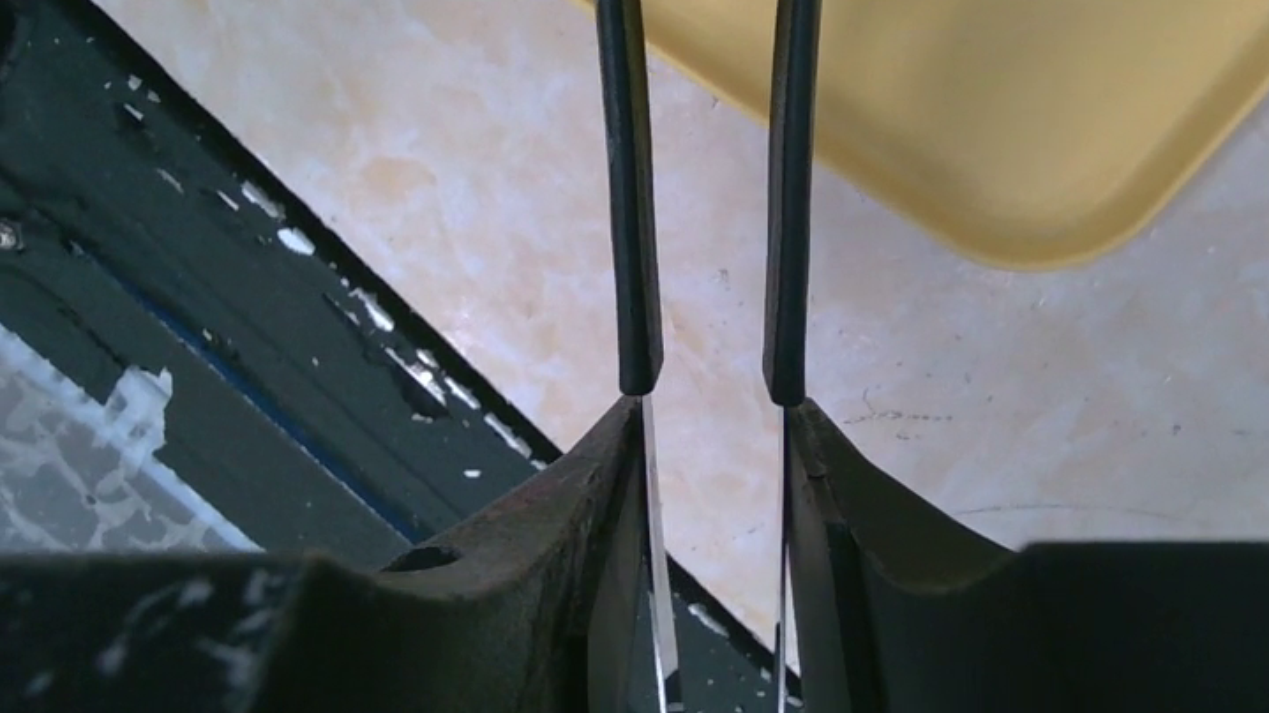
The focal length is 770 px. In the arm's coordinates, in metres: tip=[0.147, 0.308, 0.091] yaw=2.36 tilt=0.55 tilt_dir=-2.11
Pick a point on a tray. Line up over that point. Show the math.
Tray: pixel (1070, 15)
Going straight down, the gripper lands at: (766, 284)
Error right in the image ≈ 0.071 m
Error up in the image ≈ 0.075 m
Image right, in the arm's axes = (cos(yaw), sin(yaw)) = (cos(2.36), sin(2.36)) = (-0.710, 0.704)
Image up, in the arm's axes = (-sin(yaw), cos(yaw)) = (-0.704, -0.710)
Move = error right * image right + error up * image up = 0.071 * (-0.710, 0.704) + 0.075 * (-0.704, -0.710) = (-0.103, -0.003) m
New position = tip + move = (0.147, 0.308) + (-0.103, -0.003) = (0.044, 0.305) m
Distance to move = sqrt((-0.103)^2 + (-0.003)^2) = 0.103 m
Already lined up (within 0.02 m)? 0.103 >= 0.02, so no
